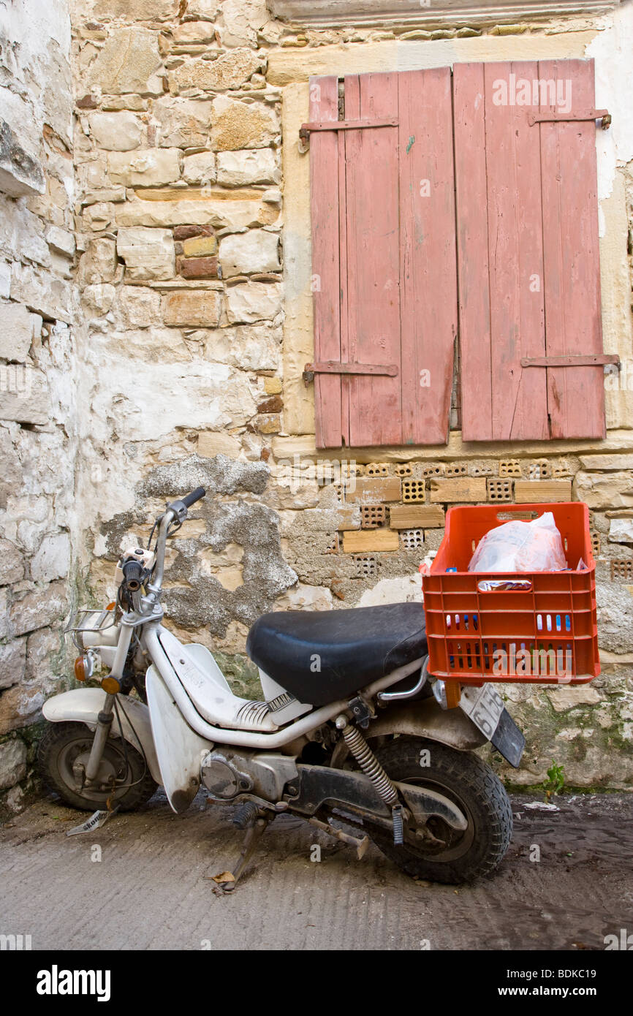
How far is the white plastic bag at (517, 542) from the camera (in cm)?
252.7
